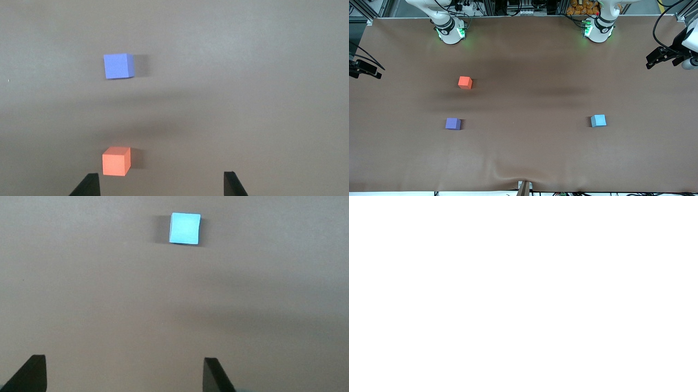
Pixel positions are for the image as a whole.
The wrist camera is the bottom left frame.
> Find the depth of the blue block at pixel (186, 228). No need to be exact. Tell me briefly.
Somewhere near 550 millimetres.
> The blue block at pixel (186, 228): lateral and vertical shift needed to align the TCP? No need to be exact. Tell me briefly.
101 millimetres right and 117 millimetres up should do it.
